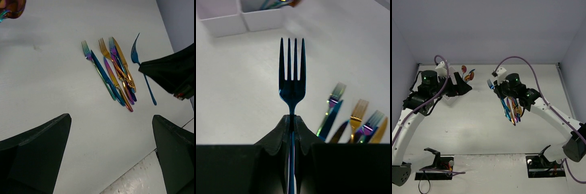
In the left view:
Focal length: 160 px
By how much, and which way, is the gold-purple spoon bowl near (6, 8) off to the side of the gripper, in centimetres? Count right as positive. -19.6
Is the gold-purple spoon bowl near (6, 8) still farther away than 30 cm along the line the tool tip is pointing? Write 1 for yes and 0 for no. 0
